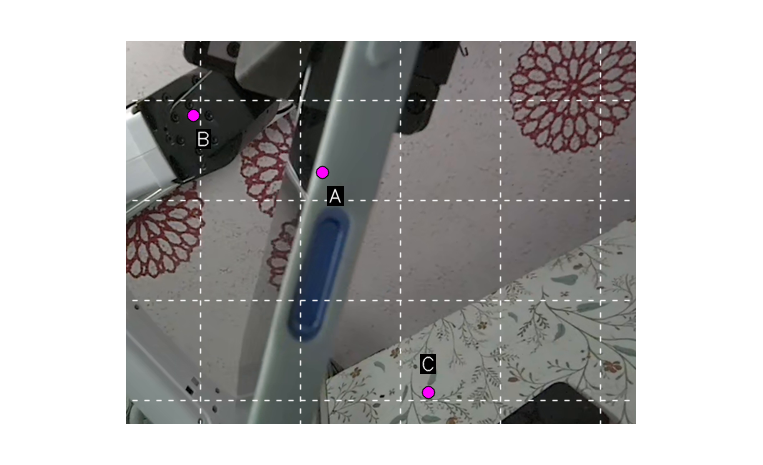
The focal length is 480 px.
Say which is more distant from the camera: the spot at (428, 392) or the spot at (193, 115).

the spot at (428, 392)

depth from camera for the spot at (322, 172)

approx. 0.073 m

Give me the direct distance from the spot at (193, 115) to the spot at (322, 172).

approx. 0.216 m

